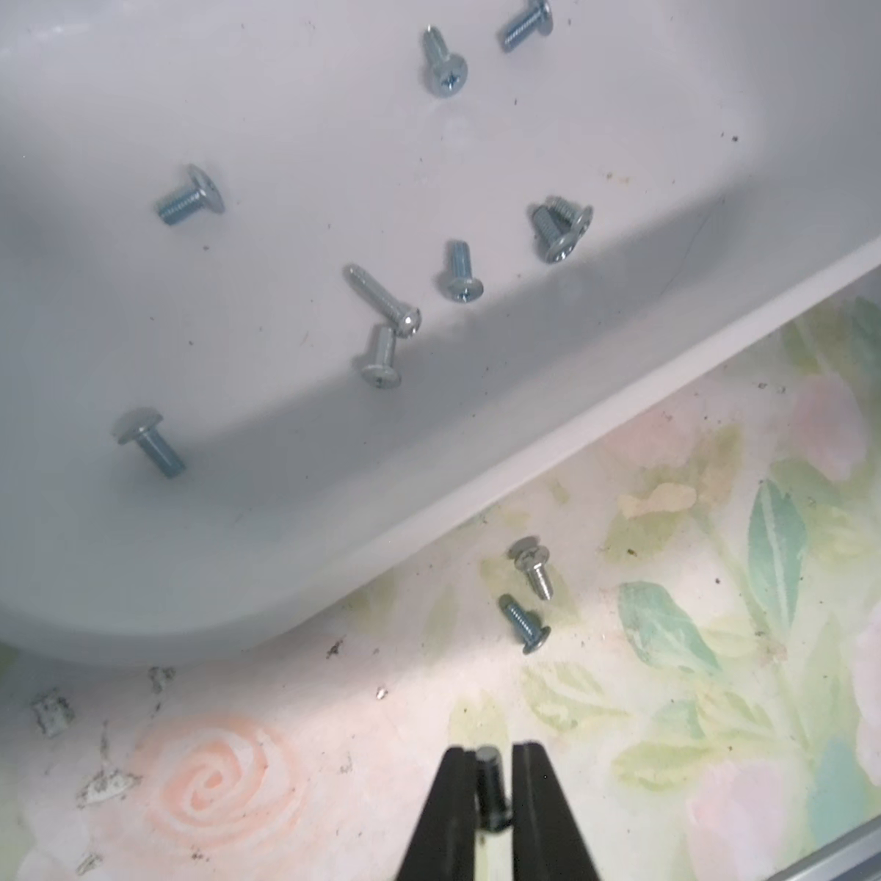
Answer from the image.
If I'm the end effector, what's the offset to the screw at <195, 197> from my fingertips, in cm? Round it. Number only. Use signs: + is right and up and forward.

-8, 9, 9

